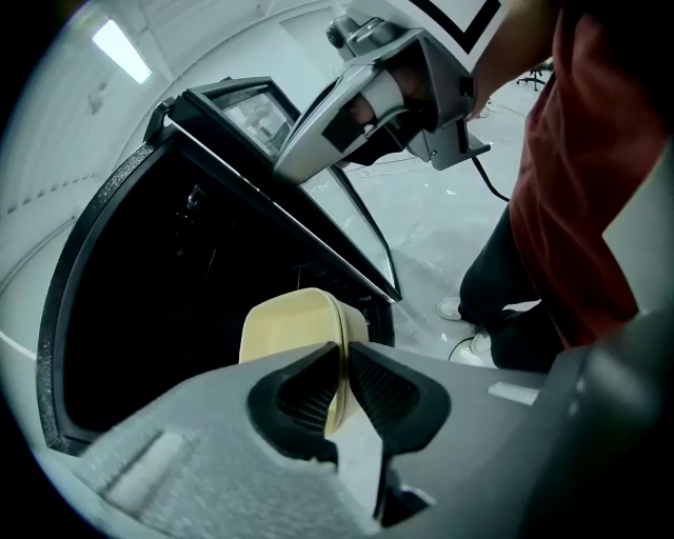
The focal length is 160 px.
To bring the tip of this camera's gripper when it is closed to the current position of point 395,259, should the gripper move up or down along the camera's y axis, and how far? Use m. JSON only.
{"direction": "up", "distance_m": 0.101}

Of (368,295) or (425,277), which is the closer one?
(368,295)

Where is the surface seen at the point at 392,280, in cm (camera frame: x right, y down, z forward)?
(30.1, 7.7, 87.0)

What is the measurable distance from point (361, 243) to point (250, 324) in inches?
22.11

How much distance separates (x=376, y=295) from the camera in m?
0.721

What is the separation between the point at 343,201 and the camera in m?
0.594

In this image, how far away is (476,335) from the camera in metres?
0.595

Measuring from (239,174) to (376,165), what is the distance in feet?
5.265

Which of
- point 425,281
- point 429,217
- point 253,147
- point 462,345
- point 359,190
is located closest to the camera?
point 253,147

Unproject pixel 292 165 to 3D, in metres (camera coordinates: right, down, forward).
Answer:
(-0.031, -0.068, 0.093)

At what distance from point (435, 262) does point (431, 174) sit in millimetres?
777

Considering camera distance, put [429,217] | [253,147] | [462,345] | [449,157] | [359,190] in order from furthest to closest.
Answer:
[359,190], [429,217], [462,345], [253,147], [449,157]

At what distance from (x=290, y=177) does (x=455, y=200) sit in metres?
1.217

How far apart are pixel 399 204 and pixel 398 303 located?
0.740 metres

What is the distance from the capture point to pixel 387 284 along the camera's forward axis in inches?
25.69

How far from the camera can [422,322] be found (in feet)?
2.522

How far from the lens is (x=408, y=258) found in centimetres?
94.3

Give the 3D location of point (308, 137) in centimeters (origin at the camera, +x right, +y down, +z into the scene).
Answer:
(-1.8, -7.5, 7.6)

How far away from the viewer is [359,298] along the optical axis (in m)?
0.714

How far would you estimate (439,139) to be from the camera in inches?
3.23

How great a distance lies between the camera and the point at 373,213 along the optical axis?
122.0 centimetres

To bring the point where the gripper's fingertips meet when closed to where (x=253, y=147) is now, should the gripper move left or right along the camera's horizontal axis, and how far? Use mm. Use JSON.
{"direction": "left", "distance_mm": 120}

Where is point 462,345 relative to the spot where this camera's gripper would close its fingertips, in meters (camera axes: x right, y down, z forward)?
(0.599, 0.335, 0.506)

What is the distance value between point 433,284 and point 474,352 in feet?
1.341

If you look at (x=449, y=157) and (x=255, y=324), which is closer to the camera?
(x=449, y=157)

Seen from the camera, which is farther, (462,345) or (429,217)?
(429,217)

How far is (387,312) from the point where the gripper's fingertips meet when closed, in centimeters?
79.7
